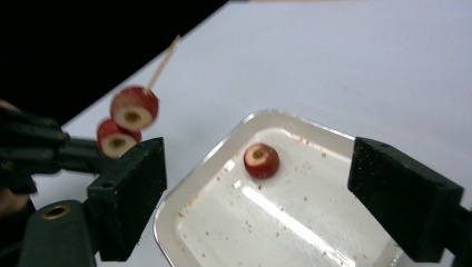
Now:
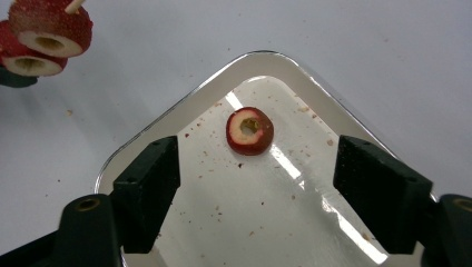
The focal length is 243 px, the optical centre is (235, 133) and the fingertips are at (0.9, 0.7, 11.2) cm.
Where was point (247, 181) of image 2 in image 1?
[267, 197]
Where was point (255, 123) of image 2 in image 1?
[262, 150]
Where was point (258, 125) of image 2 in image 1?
[264, 150]
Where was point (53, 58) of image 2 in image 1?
[133, 133]
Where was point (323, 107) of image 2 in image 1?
[312, 134]
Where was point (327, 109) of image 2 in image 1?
[314, 132]
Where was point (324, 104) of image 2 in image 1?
[312, 131]
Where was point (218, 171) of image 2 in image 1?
[244, 196]
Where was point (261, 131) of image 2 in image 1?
[267, 154]
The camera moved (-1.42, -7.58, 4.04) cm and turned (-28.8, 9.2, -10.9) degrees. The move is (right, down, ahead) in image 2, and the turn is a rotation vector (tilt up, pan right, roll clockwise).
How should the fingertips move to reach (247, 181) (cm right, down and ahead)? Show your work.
Match in image 1: (267, 197)
Lens distortion: small
Without the rotation = (267, 197) rotated by (28.8, -9.2, 10.9) degrees = (226, 74)
Disparity in y = 74 - 181 = -107 px
Pixels from centre = 74 - 133 = -59 px
Depth = (focal length · move down - pixels from centre · move ahead) / disparity = (243 · (-7.58) - (-59) · 4.04) / (-107) = (-1841.94 - (-238.36)) / (-107) = -1603.58 / (-107) = 15.0 cm
Right of the camera = (x - centre x) · depth / focal length = (247 - 235) · 15.0 / 243 = 0.7 cm
Down from the camera = (y - centre y) · depth / focal length = (181 - 133) · 15.0 / 243 = 3.0 cm
Offset = (right, down, depth) - fingertips = (0.7, 3.0, 15.0) - (0.9, 0.7, 11.2) = (-0.2, 2.3, 3.8) cm
Would closing now pinch that exact spot? no
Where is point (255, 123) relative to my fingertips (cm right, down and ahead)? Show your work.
Match in image 1: (262, 150)
Lens distortion: small
Without the rotation = (262, 150) rotated by (28.8, -9.2, 10.9) degrees = (231, 23)
Disparity in y = 23 - 123 = -100 px
Pixels from centre = 23 - 133 = -110 px
Depth = (focal length · move down - pixels from centre · move ahead) / disparity = (243 · (-7.58) - (-110) · 4.04) / (-100) = (-1841.94 - (-444.4)) / (-100) = -1397.54 / (-100) = 14.0 cm
Right of the camera = (x - centre x) · depth / focal length = (255 - 235) · 14.0 / 243 = 1.2 cm
Down from the camera = (y - centre y) · depth / focal length = (123 - 133) · 14.0 / 243 = -0.6 cm
Offset = (right, down, depth) - fingertips = (1.2, -0.6, 14.0) - (0.9, 0.7, 11.2) = (0.3, -1.3, 2.8) cm
Would closing now pinch that exact spot? no
